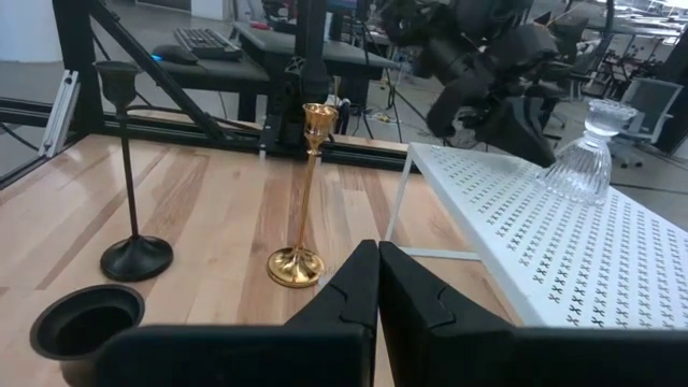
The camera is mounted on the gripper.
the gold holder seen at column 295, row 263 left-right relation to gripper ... left
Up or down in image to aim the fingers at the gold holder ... down
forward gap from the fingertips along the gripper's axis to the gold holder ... 0.248 m
